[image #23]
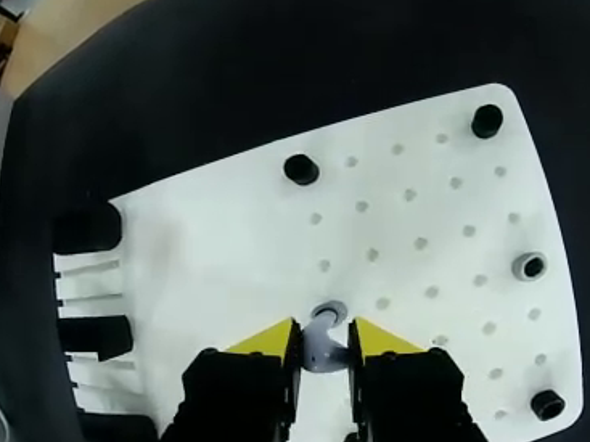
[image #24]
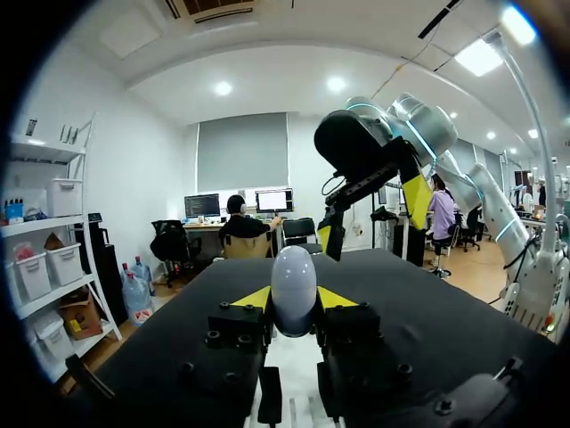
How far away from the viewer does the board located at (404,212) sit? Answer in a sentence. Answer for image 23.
Measured from the camera, the board located at (404,212) is 12.9 cm away.
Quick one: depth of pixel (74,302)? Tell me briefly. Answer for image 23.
Looking through the camera, pixel (74,302) is about 19.1 cm away.
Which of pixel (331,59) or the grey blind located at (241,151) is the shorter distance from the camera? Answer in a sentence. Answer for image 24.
In the depth comparison of pixel (331,59) and the grey blind located at (241,151), the closer one is pixel (331,59).
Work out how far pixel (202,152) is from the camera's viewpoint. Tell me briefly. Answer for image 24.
The camera sees pixel (202,152) at a depth of 276.5 cm.
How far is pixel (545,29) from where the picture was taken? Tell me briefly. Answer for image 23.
Pixel (545,29) appears at a camera distance of 11.8 cm.
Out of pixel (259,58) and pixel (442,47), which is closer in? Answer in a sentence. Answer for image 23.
Of pixel (259,58) and pixel (442,47), nearest the camera position is pixel (442,47).
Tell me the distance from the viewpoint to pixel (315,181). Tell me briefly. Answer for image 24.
Pixel (315,181) has a depth from the camera of 291.5 cm.
